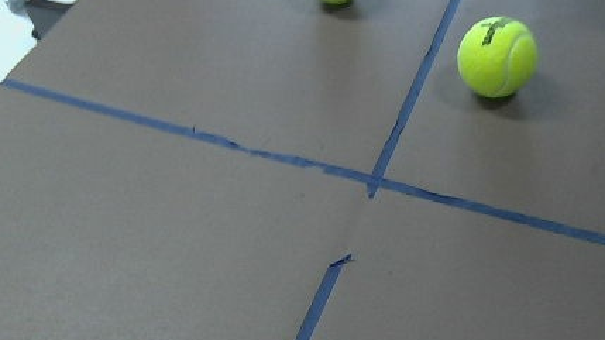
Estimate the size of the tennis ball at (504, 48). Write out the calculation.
Physical size ≈ 6.8 cm
Edge pixels: (468, 85), (526, 27)
Size in pixels = √((526 - 468)² + (85 - 27)²) = 82 px
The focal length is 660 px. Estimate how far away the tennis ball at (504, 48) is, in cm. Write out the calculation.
Distance from the camera = focal length × physical size / size in pixels = 660 × 6.8 / 82 = 54.7 cm
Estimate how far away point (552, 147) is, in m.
0.561
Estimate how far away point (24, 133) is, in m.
0.610
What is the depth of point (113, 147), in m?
0.593
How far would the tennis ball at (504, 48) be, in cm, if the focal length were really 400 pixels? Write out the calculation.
Distance from the camera = focal length × physical size / size in pixels = 400 × 6.8 / 82 = 33.2 cm
